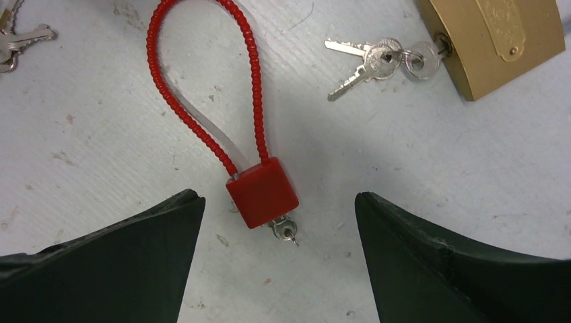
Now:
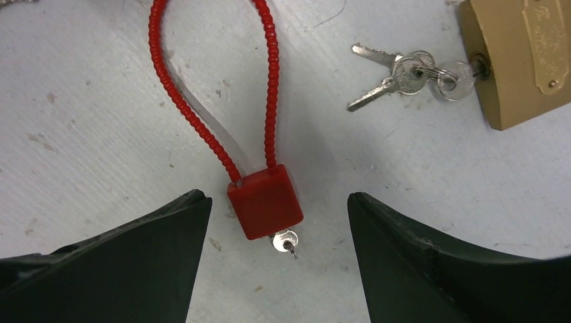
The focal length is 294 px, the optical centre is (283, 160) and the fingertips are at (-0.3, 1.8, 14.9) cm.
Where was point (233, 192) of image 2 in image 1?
[230, 185]
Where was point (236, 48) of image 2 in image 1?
[223, 57]
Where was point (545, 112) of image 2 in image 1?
[513, 78]
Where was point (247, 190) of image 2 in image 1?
[243, 182]
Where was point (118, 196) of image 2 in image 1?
[131, 202]
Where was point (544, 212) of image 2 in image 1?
[537, 179]
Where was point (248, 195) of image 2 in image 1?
[245, 186]
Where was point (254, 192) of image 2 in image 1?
[250, 183]
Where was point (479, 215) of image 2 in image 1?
[472, 188]
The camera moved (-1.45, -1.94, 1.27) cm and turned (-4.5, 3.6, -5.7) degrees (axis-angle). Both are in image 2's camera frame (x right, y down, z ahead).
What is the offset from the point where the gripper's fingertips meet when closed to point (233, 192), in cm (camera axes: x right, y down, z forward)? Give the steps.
Same point in image 1: (230, 185)
Lens distortion: small
Without the rotation = (230, 185) rotated by (4.5, -3.6, 5.7) degrees = (210, 156)
Shift in y = 156 - 192 = -36 px
Pixels from centre = 156 - 160 = -4 px
Depth = (focal length * move down - pixels from centre * move ahead) / shift = (294 * (-1.94) - (-4) * 1.27) / (-36) = (-570.36 - (-5.08)) / (-36) = -565.28 / (-36) = 15.7 cm
Right of the camera = (x - centre x) * depth / focal length = (233 - 283) * 15.7 / 294 = -2.7 cm
Down from the camera = (y - centre y) * depth / focal length = (192 - 160) * 15.7 / 294 = 1.7 cm
Offset = (right, down, depth) - fingertips = (-2.7, 1.7, 15.7) - (-0.3, 1.8, 14.9) = (-2.4, -0.1, 0.8) cm
If I closed now, would that point be between the fingertips? maybe
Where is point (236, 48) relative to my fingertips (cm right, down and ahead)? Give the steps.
Same point in image 1: (223, 57)
Lens distortion: small
Without the rotation = (223, 57) rotated by (4.5, -3.6, 5.7) degrees = (213, 22)
Shift in y = 22 - 48 = -26 px
Pixels from centre = 22 - 160 = -138 px
Depth = (focal length * move down - pixels from centre * move ahead) / shift = (294 * (-1.94) - (-138) * 1.27) / (-26) = (-570.36 - (-175.26)) / (-26) = -395.1 / (-26) = 15.2 cm
Right of the camera = (x - centre x) * depth / focal length = (236 - 283) * 15.2 / 294 = -2.4 cm
Down from the camera = (y - centre y) * depth / focal length = (48 - 160) * 15.2 / 294 = -5.8 cm
Offset = (right, down, depth) - fingertips = (-2.4, -5.8, 15.2) - (-0.3, 1.8, 14.9) = (-2.1, -7.6, 0.3) cm
If I closed now, would that point be between the fingertips? no
